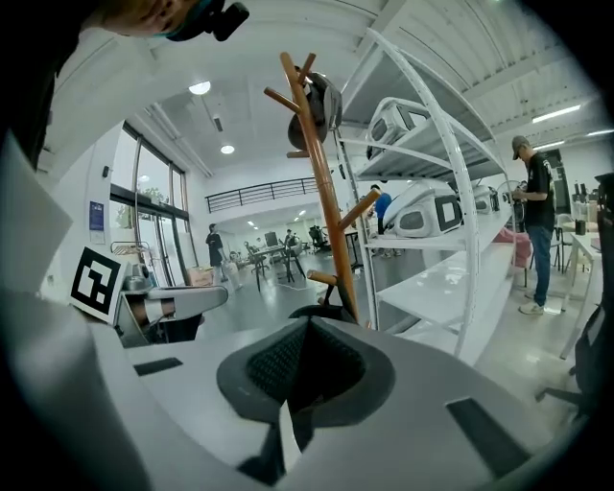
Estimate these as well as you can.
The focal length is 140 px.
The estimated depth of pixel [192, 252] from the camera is 172.8 inches.
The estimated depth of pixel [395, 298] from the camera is 30.4 inches.
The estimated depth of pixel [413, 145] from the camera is 17.6 inches.
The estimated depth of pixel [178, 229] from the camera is 149.6 inches.
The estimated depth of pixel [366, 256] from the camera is 33.1 inches.
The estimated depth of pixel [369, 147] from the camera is 25.1 inches.
